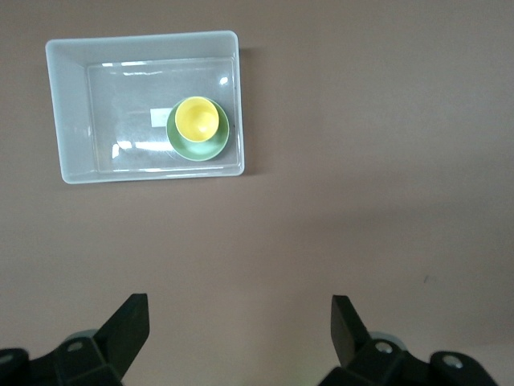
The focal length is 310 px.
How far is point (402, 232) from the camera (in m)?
0.661
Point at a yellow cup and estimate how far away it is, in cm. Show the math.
Location: (197, 118)
Edges: (197, 96), (197, 141)
Apparent size = 141 - 96 = 45 px
Actual size ≈ 8.0 cm
Depth = focal length * actual size / apparent size = 310 * 8.0 / 45 = 55.1 cm
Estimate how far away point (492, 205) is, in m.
0.657
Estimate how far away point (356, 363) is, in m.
0.100
